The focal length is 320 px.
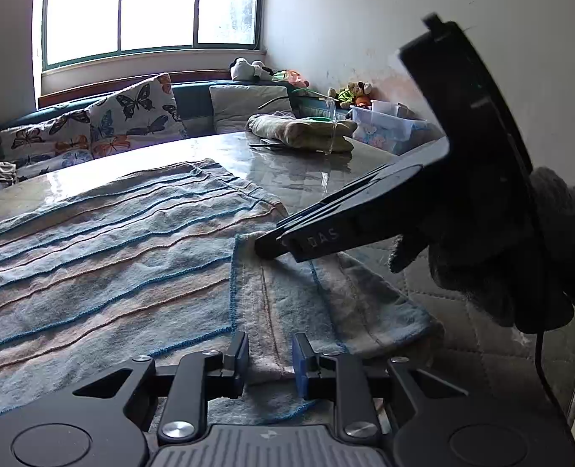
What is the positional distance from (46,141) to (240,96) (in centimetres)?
128.7

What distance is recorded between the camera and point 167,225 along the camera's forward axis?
0.28 meters

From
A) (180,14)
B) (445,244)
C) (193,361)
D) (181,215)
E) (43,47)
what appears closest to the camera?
(193,361)

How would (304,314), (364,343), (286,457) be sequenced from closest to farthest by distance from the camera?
(286,457), (364,343), (304,314)

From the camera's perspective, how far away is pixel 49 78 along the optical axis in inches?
67.02

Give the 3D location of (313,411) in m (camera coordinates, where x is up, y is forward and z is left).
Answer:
(-0.087, 0.136, -0.014)

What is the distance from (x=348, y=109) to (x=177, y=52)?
1572mm

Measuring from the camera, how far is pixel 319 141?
542 millimetres

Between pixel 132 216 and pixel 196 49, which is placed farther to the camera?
pixel 196 49

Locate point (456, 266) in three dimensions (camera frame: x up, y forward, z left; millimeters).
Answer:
(-15, 144, -87)

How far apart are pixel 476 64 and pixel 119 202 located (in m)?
0.36

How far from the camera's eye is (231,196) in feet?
1.09

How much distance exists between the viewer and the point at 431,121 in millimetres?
1711

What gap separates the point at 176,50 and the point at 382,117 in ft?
6.14

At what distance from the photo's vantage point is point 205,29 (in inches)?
96.19

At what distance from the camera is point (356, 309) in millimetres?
189

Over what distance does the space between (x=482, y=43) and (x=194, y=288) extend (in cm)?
193.5

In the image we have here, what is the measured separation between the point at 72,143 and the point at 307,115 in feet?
5.40

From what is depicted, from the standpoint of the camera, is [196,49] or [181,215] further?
[196,49]

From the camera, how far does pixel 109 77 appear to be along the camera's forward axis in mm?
2019

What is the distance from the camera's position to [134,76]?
2.00 metres

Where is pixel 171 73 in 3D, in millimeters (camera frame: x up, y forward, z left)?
(1266, 2093, 876)

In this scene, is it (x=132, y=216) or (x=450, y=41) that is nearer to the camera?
(x=450, y=41)
